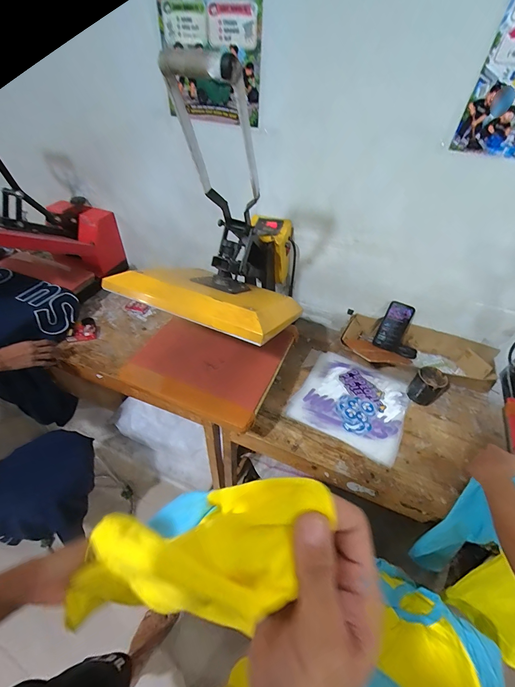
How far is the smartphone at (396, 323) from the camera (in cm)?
108.6
